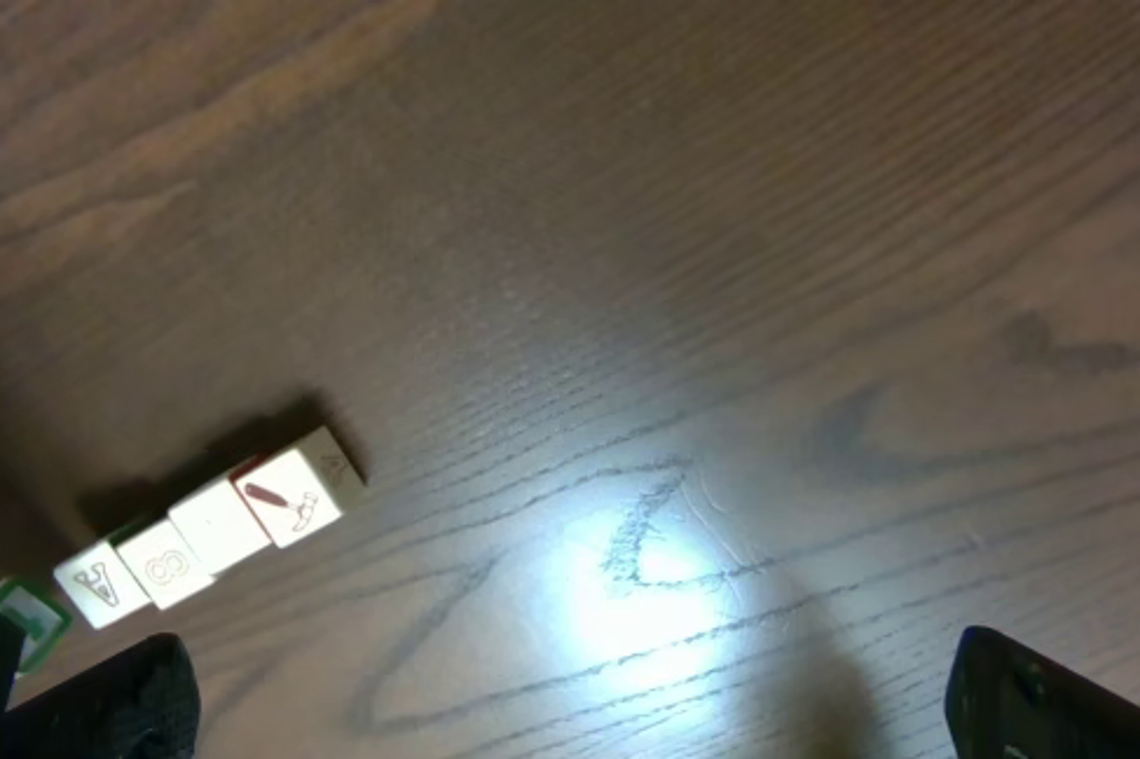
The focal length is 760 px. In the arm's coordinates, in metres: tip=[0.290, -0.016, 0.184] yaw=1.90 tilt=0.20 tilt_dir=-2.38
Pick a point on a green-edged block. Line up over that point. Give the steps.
Green-edged block: pixel (10, 598)
Spot straight below the gripper: (605, 385)
Gap right in the image ~ -0.227 m
Gap up in the image ~ -0.083 m
Image right, in the arm's axes = (cos(yaw), sin(yaw)) = (cos(1.90), sin(1.90)) = (-0.323, 0.946)
Image up, in the arm's axes = (-sin(yaw), cos(yaw)) = (-0.946, -0.323)
Move = gap right * image right + gap up * image up = -0.227 * (-0.323, 0.946) + (-0.083) * (-0.946, -0.323) = (0.152, -0.188) m
Goal = tip + move = (0.290, -0.016) + (0.152, -0.188) = (0.442, -0.204) m
Distance to move = sqrt(0.152**2 + (-0.188)**2) = 0.242 m
Already lined up (within 0.02 m)? 0.242 >= 0.02, so no
